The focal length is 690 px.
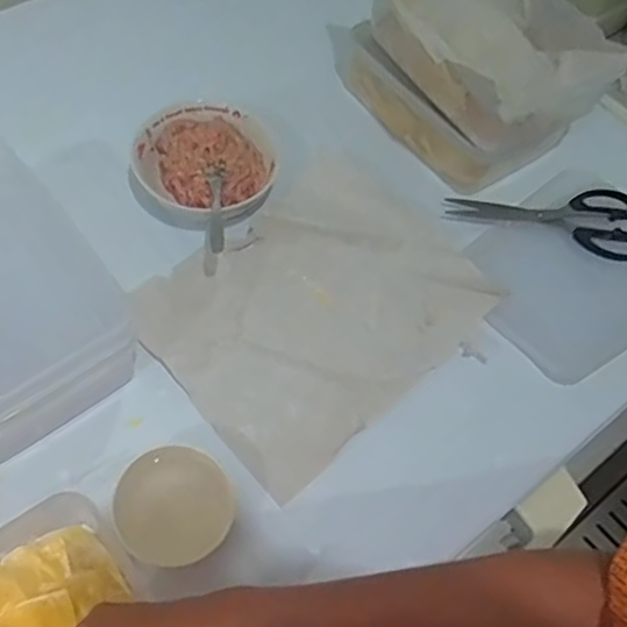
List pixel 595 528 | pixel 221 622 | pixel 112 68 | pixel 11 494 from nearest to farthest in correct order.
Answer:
pixel 221 622 → pixel 11 494 → pixel 112 68 → pixel 595 528

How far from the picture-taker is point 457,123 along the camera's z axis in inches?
27.80

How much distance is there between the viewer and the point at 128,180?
0.701 meters

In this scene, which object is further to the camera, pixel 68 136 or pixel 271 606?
pixel 68 136

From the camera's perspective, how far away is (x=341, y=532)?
56.7cm

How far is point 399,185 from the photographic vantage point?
708 millimetres

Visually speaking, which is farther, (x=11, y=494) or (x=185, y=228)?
(x=185, y=228)

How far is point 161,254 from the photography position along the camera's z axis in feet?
2.180

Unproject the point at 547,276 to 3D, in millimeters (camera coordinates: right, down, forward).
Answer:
(221, -36, 681)

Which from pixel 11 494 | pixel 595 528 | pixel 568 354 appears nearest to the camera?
pixel 11 494

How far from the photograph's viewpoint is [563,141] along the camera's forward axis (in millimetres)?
833

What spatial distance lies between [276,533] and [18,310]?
0.290m

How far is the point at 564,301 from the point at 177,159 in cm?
39.7

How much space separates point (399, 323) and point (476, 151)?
0.198 metres

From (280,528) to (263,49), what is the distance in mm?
647

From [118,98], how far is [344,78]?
34.2 cm

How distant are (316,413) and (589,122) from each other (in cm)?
47.3

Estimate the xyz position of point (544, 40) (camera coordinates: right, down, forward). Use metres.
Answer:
(0.242, -0.289, 0.749)

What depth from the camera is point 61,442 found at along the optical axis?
1.862 ft

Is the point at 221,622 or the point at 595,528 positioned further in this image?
the point at 595,528

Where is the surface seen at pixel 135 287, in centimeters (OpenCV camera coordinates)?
(-17.2, -2.5, 64.7)

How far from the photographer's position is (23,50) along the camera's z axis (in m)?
0.880

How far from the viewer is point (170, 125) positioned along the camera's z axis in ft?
2.299
